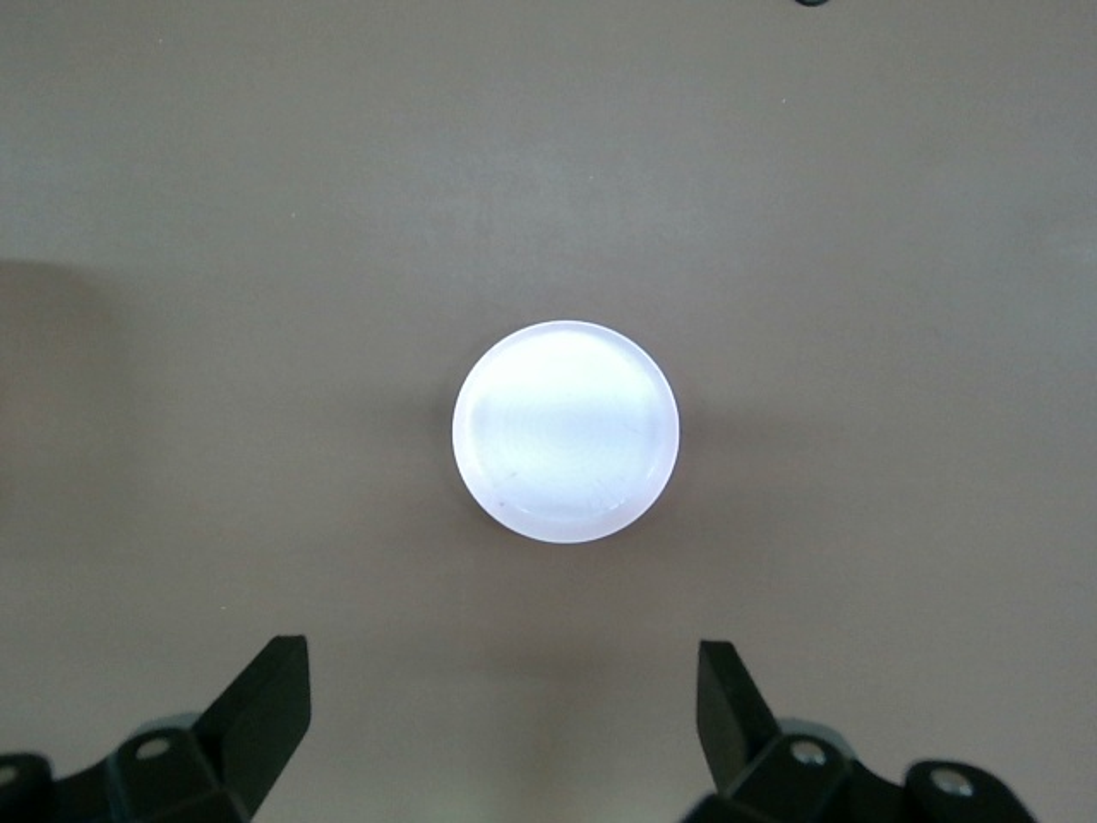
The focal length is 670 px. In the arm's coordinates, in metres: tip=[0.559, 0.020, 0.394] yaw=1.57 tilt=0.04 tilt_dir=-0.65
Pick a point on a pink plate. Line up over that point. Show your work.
Pink plate: at (563, 432)
Spot straight below the gripper: (545, 418)
Gap right in the picture ≈ 0.014 m
Gap up in the picture ≈ -0.013 m
Picture right, in the arm's axes = (cos(yaw), sin(yaw)) = (cos(1.57), sin(1.57)) = (0.001, 1.000)
Picture up, in the arm's axes = (-sin(yaw), cos(yaw)) = (-1.000, 0.001)
Move = gap right × picture right + gap up × picture up = 0.014 × (0.001, 1.000) + (-0.013) × (-1.000, 0.001) = (0.013, 0.014) m
New position = tip + move = (0.559, 0.020) + (0.013, 0.014) = (0.572, 0.034) m
Length of the move = √(0.013² + 0.014²) = 0.019 m
Lined up already (within 0.02 m)? 0.019 < 0.02, so yes
